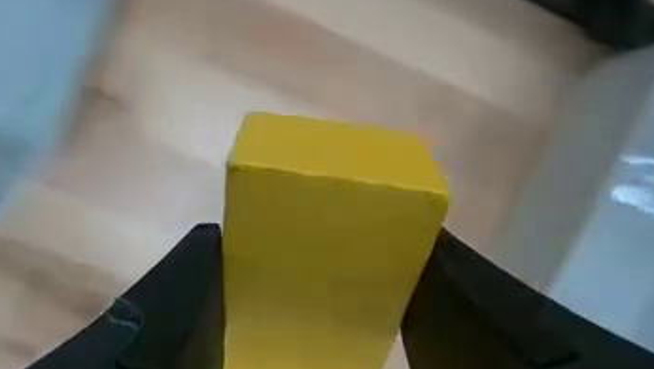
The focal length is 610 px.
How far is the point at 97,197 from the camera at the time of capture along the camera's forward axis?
311mm

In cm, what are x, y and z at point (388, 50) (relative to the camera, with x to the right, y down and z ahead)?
(3.0, -6.8, 31.0)

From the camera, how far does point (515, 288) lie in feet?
0.271

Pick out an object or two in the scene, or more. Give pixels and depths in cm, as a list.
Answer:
- yellow block [335,262]: 9.2 cm

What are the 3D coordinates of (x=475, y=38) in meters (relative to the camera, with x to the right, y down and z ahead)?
(0.074, -0.073, 0.313)

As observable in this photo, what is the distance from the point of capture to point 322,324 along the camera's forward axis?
0.099 m

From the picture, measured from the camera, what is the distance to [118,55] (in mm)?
298

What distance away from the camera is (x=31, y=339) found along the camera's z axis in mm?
323

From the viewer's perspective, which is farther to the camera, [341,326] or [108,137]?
[108,137]

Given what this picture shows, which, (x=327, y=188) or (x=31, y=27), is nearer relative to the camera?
(x=327, y=188)

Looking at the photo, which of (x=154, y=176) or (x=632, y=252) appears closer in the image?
(x=154, y=176)

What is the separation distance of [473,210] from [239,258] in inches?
10.01

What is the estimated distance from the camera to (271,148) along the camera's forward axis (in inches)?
3.58

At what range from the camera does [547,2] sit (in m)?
0.305

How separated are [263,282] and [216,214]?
0.230 m

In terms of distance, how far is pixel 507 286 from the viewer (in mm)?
83

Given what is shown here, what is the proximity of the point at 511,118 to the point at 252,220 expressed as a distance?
25.9cm

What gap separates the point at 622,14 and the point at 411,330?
245mm
